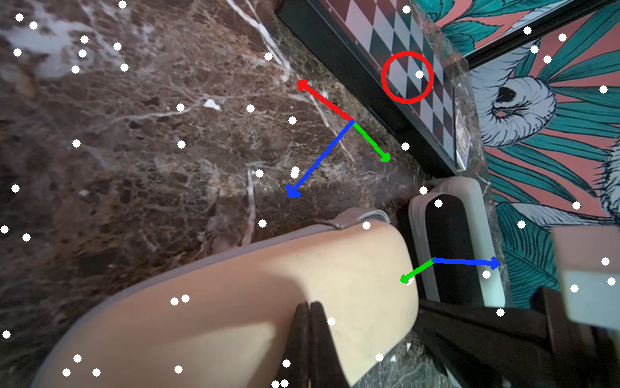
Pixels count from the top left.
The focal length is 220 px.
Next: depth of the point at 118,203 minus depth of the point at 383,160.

Approx. -0.143 meters.

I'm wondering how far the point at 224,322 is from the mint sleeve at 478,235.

Approx. 0.291 meters.

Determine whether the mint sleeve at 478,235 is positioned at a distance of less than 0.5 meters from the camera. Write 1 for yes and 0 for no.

1

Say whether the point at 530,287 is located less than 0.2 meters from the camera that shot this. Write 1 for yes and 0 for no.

0

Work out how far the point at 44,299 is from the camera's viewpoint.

Approx. 0.077 meters.

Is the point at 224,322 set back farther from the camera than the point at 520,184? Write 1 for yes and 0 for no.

0

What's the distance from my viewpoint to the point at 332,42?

Approx. 0.173 meters.

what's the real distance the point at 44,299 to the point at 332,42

Approx. 0.210 meters.

